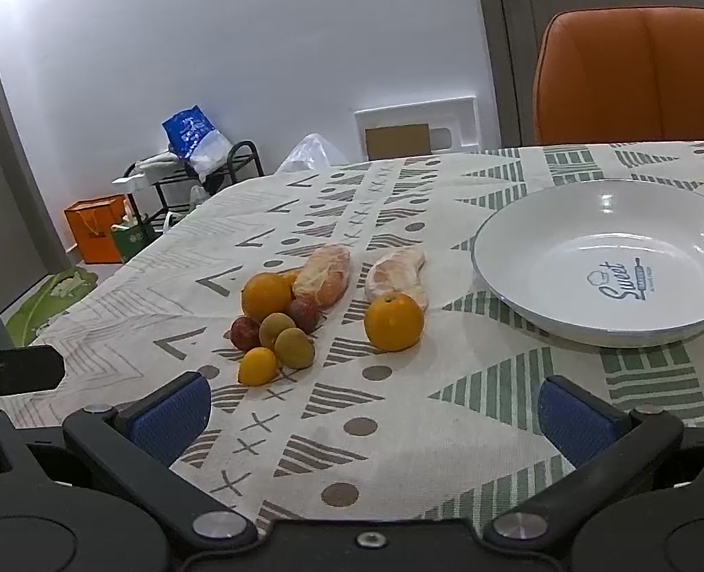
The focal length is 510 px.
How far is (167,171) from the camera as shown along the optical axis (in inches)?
82.22

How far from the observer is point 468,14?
5.049 feet

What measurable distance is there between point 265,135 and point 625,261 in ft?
6.15

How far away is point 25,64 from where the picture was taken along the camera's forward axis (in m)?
2.19

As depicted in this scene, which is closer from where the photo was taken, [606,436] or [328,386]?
[606,436]

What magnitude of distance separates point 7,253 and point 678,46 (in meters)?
2.98

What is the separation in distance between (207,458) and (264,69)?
1.88 m

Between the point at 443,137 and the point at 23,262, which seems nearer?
the point at 443,137

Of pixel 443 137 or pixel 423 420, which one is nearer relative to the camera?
pixel 423 420

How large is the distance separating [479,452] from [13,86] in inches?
115.23

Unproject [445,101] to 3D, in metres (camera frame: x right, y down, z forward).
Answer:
(0.327, -0.650, 1.711)

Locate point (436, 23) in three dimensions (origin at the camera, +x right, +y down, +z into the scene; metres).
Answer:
(0.289, -0.904, 1.589)

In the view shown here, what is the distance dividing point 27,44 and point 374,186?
2.62 meters

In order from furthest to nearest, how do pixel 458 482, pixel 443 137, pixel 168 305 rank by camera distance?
1. pixel 443 137
2. pixel 168 305
3. pixel 458 482

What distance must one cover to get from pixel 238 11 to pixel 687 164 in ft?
5.91

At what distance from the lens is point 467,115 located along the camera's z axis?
1716mm

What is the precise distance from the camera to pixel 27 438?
0.257 ft

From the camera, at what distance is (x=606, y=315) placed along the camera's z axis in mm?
300

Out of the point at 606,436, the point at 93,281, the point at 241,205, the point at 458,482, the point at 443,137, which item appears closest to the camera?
the point at 606,436

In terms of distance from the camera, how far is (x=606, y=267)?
1.123ft

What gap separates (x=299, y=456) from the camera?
0.27m

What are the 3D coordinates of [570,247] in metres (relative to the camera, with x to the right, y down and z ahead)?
(0.170, -0.028, 0.373)

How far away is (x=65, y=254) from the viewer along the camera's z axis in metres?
2.62
